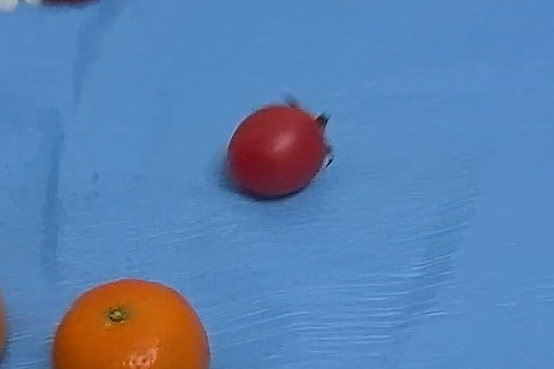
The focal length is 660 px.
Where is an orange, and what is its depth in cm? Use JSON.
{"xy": [131, 352], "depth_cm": 14.1}
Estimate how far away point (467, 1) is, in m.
0.307
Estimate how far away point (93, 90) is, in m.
0.255
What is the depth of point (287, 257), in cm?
19.2
